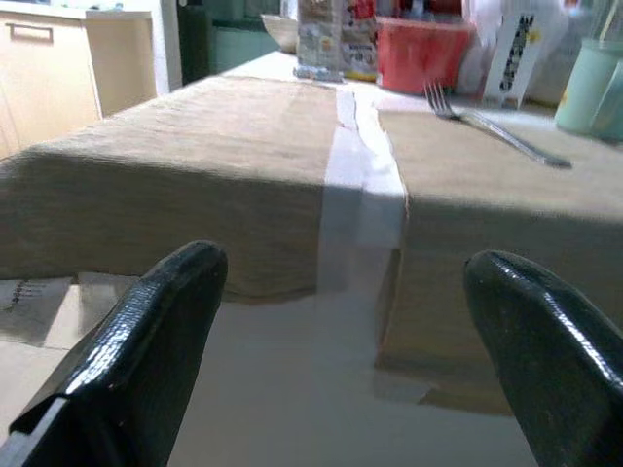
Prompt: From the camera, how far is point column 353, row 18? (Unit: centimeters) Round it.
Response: Depth: 56 centimeters.

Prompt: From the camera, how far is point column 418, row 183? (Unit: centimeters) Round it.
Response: Depth: 24 centimeters.

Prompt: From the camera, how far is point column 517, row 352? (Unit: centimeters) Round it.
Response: Depth: 8 centimeters.

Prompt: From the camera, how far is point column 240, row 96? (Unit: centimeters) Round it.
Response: Depth: 40 centimeters.

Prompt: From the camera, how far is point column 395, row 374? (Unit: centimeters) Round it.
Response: Depth: 31 centimeters.

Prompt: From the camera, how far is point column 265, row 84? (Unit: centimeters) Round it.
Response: Depth: 48 centimeters.

